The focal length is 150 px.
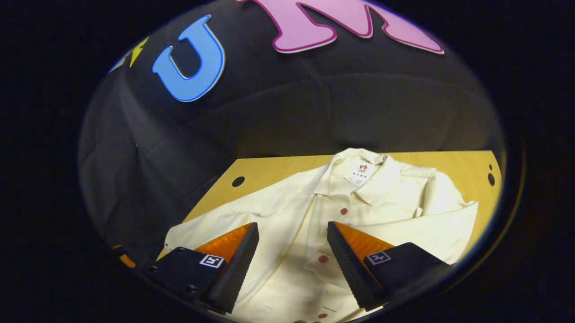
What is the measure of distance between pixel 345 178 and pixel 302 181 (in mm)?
111

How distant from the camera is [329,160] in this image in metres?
0.39

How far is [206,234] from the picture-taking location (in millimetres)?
327

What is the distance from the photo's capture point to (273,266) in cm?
20.3

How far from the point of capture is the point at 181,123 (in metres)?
0.36

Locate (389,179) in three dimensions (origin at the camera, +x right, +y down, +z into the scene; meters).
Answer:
(0.224, 0.036, 0.258)

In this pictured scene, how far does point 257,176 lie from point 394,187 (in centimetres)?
39.4

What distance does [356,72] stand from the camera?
0.614 feet

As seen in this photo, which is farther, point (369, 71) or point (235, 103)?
point (235, 103)

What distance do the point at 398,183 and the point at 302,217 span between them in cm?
22.6

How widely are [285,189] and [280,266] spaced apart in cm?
21.6

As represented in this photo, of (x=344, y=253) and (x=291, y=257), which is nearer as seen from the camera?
(x=344, y=253)

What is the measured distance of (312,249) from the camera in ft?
0.71

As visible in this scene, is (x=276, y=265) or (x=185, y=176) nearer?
(x=276, y=265)

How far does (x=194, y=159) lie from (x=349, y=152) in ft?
1.77

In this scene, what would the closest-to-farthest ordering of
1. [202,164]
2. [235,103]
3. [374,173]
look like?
[374,173] → [235,103] → [202,164]

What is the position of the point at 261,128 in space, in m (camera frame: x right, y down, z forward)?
(-0.075, -0.118, 0.387)

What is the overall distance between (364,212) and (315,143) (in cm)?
24.1

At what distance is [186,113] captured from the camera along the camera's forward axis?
34.5 cm

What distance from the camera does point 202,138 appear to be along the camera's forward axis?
424mm

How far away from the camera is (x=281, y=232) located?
10.42 inches

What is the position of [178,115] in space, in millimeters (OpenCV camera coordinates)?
(-362, -186, 340)

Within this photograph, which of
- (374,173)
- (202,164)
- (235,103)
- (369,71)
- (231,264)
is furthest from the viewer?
(202,164)
